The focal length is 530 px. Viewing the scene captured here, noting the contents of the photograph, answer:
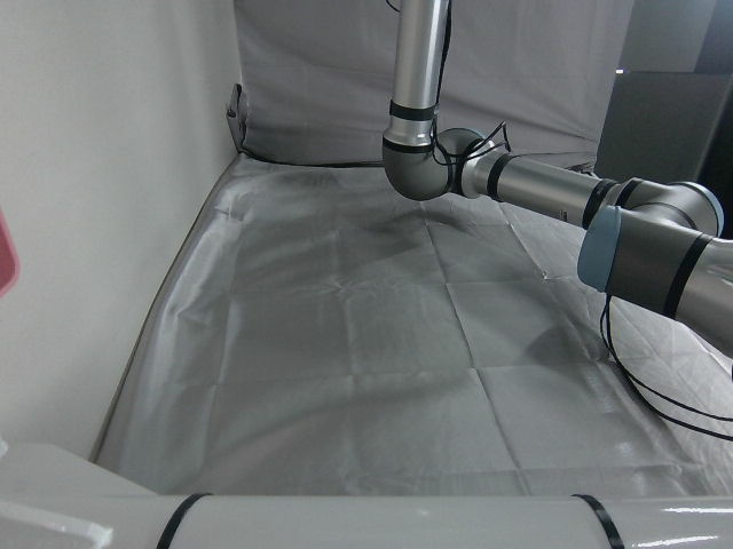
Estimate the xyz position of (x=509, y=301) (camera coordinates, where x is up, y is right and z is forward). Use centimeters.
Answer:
(-4.6, 23.7, 88.9)

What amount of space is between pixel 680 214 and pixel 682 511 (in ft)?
1.68

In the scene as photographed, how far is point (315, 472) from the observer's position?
1.994 ft

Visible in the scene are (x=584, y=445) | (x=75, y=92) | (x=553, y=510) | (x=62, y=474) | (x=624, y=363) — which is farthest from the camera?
(x=624, y=363)

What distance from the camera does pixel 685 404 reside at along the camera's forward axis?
2.326ft

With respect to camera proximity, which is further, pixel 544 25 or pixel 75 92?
pixel 544 25

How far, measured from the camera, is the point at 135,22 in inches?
28.12

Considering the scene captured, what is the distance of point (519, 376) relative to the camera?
0.74m

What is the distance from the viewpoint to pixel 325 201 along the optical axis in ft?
3.83

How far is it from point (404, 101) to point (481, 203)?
0.38 meters

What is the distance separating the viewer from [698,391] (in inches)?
28.70

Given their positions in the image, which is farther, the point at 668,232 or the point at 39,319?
the point at 668,232

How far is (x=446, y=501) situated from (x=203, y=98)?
89.9 centimetres

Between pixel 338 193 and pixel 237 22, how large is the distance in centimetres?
48.8

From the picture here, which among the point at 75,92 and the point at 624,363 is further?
the point at 624,363

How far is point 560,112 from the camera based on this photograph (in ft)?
4.44

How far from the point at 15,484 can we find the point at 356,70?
1.15m

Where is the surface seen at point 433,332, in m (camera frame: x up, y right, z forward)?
(-0.090, 0.101, 0.816)

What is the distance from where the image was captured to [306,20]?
124.7 cm

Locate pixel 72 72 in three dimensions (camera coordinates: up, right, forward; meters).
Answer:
(0.215, -0.315, 0.561)

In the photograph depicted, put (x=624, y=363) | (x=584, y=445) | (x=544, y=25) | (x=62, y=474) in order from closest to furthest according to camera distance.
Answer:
(x=62, y=474) → (x=584, y=445) → (x=624, y=363) → (x=544, y=25)

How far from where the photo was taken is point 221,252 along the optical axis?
3.094 feet

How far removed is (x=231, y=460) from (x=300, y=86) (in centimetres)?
99.5
